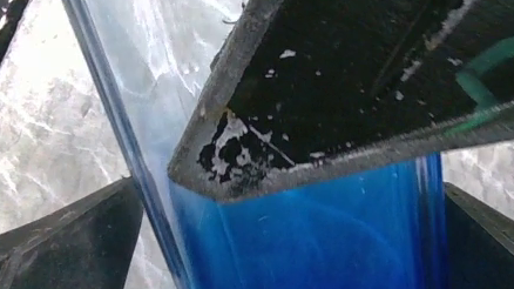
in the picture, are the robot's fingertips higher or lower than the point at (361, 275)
Higher

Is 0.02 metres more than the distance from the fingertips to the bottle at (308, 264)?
No

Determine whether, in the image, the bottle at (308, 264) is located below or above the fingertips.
Below

